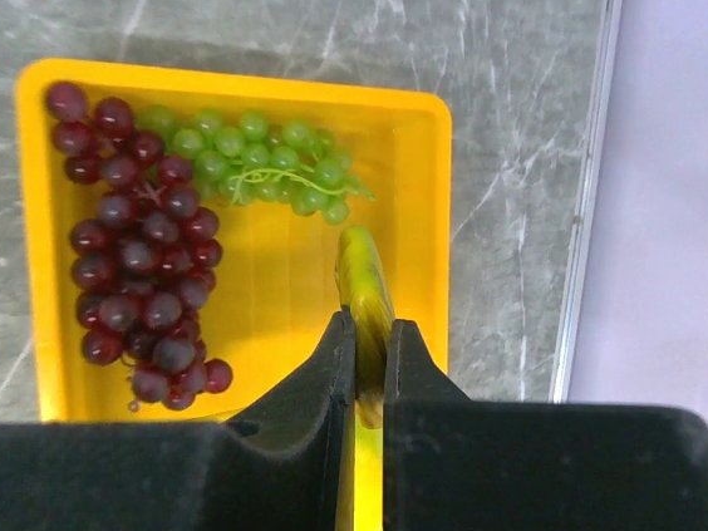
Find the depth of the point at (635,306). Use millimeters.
488 mm
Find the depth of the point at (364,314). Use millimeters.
133 mm
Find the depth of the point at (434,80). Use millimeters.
425 mm
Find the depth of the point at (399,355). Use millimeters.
108 mm
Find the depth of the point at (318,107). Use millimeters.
341 mm
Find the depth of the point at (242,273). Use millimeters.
387 mm
